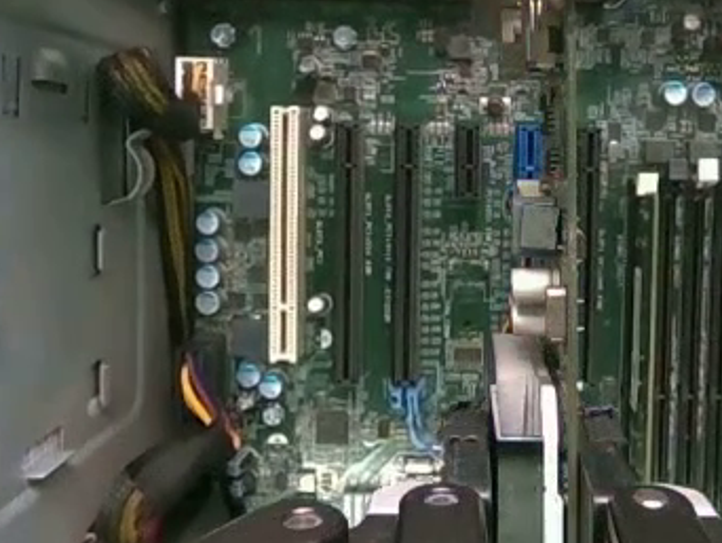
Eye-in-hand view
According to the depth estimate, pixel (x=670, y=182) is 10.5 inches from the camera.
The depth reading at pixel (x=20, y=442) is 8.3 inches.
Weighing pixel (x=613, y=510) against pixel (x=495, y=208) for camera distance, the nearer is pixel (x=613, y=510).
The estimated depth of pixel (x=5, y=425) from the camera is 8.0 inches.
